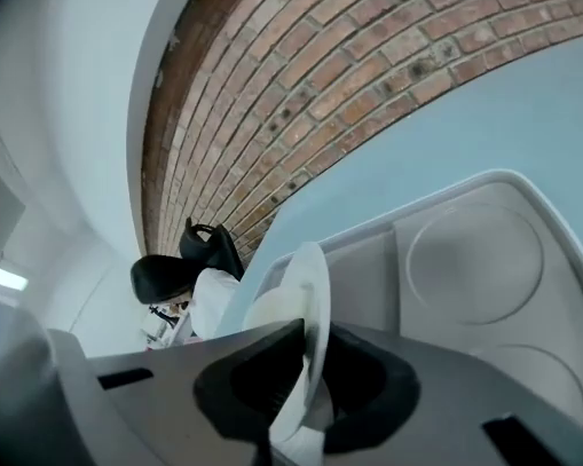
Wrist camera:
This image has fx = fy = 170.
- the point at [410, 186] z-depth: 19.6 cm
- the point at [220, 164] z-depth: 65.0 cm
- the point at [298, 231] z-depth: 38.0 cm
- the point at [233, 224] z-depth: 91.0 cm
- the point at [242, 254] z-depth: 111.6 cm
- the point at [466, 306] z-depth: 6.6 cm
